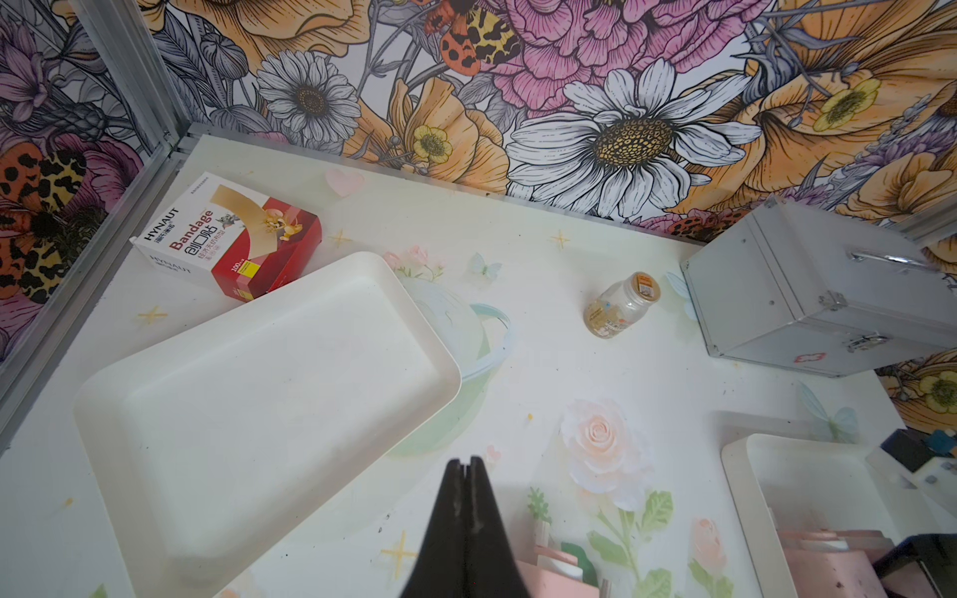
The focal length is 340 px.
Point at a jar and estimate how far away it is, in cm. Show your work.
Location: (621, 306)
Edges: (589, 329), (655, 280)
Apparent size = sqrt((655 - 589)^2 + (329 - 280)^2) = 82 px
Actual size ≈ 10.3 cm
Distance = focal length * actual size / apparent size = 340 * 10.3 / 82 = 42.7 cm
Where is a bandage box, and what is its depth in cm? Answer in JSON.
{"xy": [232, 237], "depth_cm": 34.5}
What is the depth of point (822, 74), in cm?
40.2
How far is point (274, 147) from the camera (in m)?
0.49
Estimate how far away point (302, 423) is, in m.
0.32
